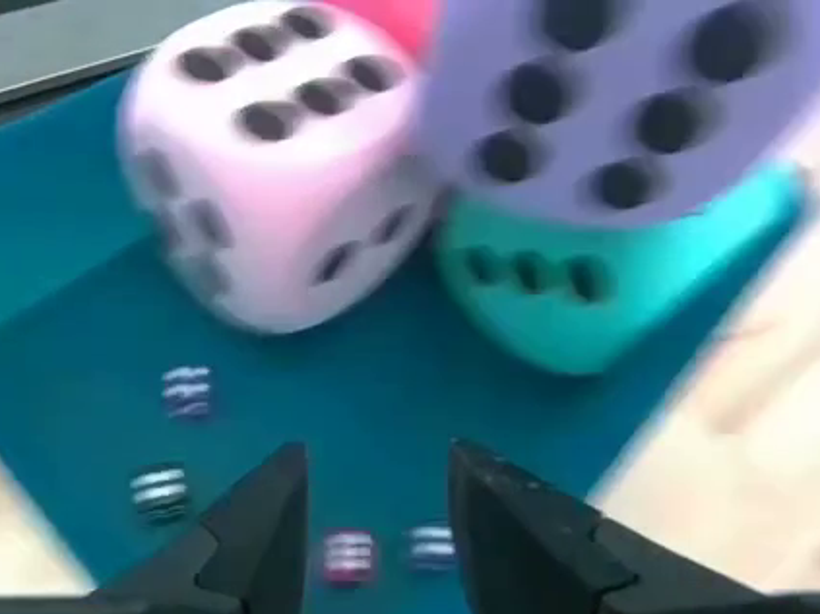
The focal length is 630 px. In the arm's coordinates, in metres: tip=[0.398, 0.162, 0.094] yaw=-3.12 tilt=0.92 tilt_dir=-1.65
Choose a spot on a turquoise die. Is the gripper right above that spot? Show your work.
Turquoise die: at (596, 274)
Going straight down, the gripper lands at: (319, 589)
Gap right in the picture ~ 0.075 m
Gap up in the picture ~ 0.079 m
Picture right, in the arm's axes = (cos(yaw), sin(yaw)) = (cos(-3.12), sin(-3.12)) = (-1.000, -0.022)
Picture up, in the arm's axes = (-sin(yaw), cos(yaw)) = (0.022, -1.000)
Move = gap right * picture right + gap up * picture up = 0.075 * (-1.000, -0.022) + 0.079 * (0.022, -1.000) = (-0.073, -0.081) m
New position = tip + move = (0.398, 0.162) + (-0.073, -0.081) = (0.325, 0.081) m
Distance to move = sqrt((-0.073)**2 + (-0.081)**2) = 0.109 m
Lined up (within 0.02 m)? 0.109 >= 0.02, so no
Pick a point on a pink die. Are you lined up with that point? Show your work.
Pink die: at (268, 184)
Going straight down, the gripper lands at: (319, 589)
Gap right in the picture ~ -0.024 m
Gap up in the picture ~ 0.086 m
Picture right, in the arm's axes = (cos(yaw), sin(yaw)) = (cos(-3.12), sin(-3.12)) = (-1.000, -0.022)
Picture up, in the arm's axes = (-sin(yaw), cos(yaw)) = (0.022, -1.000)
Move = gap right * picture right + gap up * picture up = -0.024 * (-1.000, -0.022) + 0.086 * (0.022, -1.000) = (0.026, -0.085) m
New position = tip + move = (0.398, 0.162) + (0.026, -0.085) = (0.424, 0.077) m
Distance to move = sqrt(0.026**2 + (-0.085)**2) = 0.089 m
Lined up (within 0.02 m)? 0.089 >= 0.02, so no
